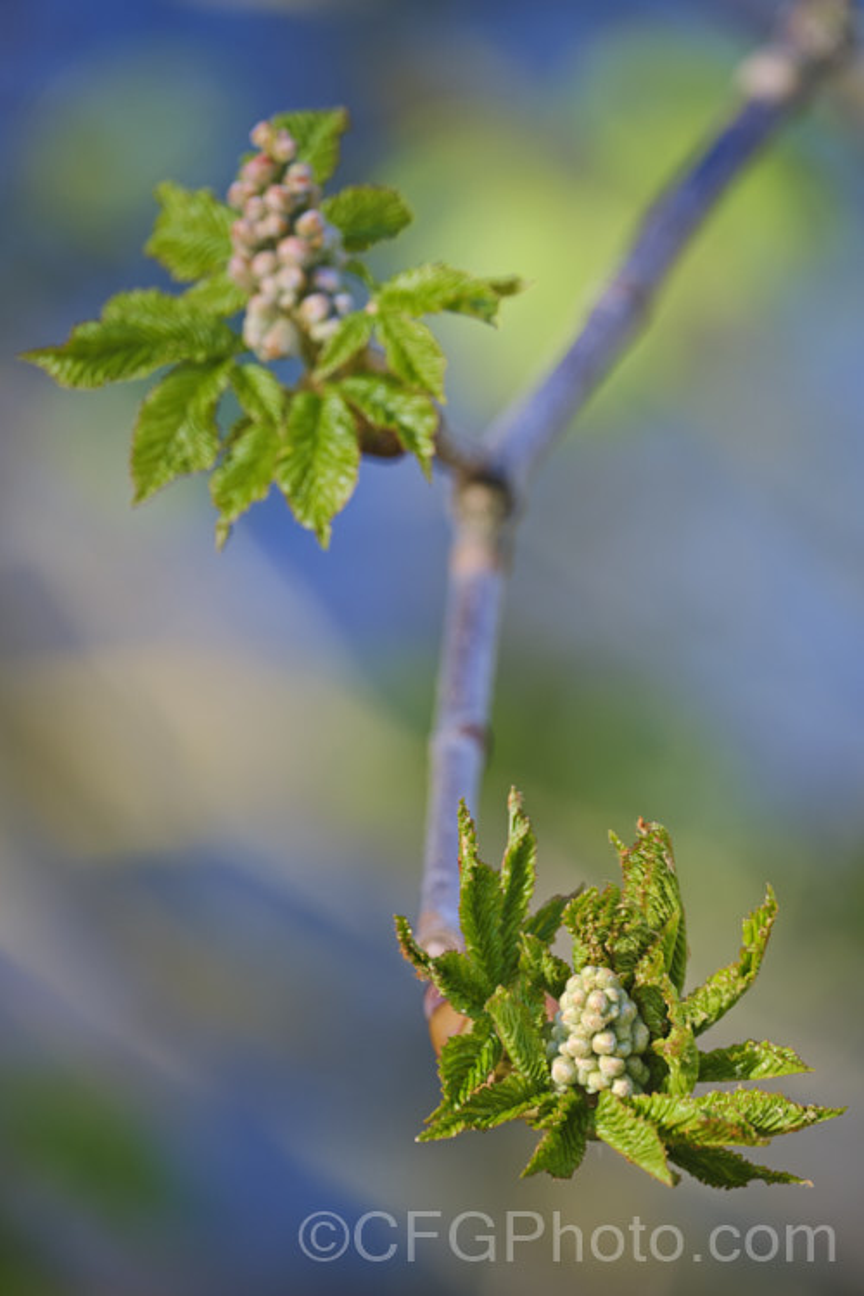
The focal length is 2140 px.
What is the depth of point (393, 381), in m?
0.42
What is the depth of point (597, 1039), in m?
0.35
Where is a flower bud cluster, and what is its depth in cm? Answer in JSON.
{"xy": [284, 251], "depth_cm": 41.5}
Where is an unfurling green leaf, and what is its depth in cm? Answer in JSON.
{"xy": [137, 341], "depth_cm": 43.1}
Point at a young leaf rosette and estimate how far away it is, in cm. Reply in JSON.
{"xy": [280, 320], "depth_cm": 42.3}
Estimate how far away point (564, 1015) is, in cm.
35.9
